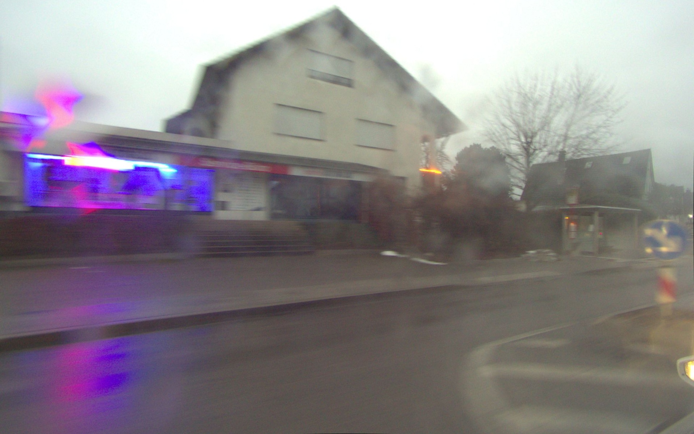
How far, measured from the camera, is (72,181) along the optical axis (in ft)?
41.8

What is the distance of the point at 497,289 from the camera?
8.89 meters

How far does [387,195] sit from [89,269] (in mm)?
11256

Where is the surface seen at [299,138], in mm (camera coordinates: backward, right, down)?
(-16714, -2375, -3645)

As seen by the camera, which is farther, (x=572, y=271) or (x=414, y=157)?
(x=414, y=157)

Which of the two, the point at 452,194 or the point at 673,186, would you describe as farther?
the point at 673,186

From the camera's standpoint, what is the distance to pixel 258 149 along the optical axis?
1572 centimetres

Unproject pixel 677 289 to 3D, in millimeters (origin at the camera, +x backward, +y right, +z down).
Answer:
(-8660, 7982, 1638)

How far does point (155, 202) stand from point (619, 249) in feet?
47.0

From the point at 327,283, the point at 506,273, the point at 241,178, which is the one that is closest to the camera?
the point at 327,283

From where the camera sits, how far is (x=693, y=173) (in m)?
5.09

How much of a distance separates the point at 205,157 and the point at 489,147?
732 inches

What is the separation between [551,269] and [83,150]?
16.2 metres

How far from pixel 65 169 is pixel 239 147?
6.04m

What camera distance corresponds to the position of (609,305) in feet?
22.6

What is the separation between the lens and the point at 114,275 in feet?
29.0

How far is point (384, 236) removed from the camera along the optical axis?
1622cm

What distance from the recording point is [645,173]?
3920cm

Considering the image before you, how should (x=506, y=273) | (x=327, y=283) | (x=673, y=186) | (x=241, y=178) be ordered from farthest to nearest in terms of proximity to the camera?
(x=673, y=186) > (x=241, y=178) > (x=506, y=273) > (x=327, y=283)

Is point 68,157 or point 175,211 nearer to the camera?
point 68,157

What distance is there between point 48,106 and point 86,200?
320 cm

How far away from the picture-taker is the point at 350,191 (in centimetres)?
1891

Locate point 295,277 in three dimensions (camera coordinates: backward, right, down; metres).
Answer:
(-9.34, -1.41, 1.47)
